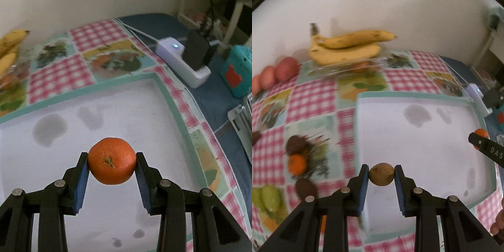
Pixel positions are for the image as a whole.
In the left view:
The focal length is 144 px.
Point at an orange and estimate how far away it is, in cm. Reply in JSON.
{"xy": [112, 160], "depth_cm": 9.9}
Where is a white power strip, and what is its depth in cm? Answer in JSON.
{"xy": [180, 65], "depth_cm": 22.3}
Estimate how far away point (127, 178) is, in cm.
10.3
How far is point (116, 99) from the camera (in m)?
0.217
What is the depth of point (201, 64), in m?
0.191
